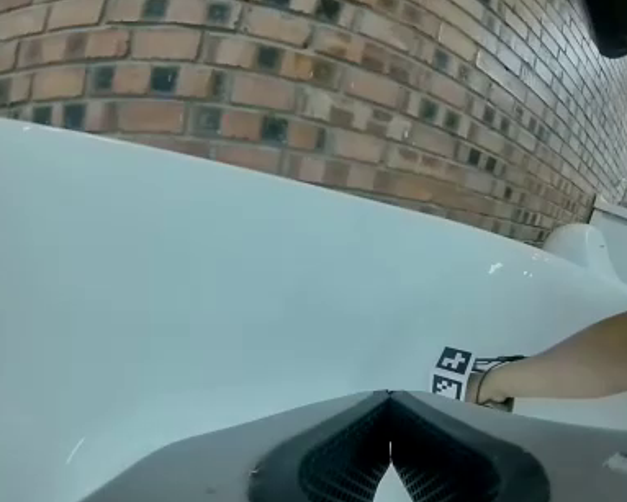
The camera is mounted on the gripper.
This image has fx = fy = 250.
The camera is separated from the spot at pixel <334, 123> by 17.2 inches.
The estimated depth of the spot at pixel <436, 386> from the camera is 13.2 inches.
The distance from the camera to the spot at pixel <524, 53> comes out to 16.6 inches.
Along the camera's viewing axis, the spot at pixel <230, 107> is 15.4 inches out.
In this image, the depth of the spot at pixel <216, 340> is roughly 17.2 inches.
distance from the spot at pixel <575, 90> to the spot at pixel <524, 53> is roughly 15.0 inches
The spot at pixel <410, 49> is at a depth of 15.6 inches.
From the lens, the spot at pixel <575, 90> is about 19.5 inches away.
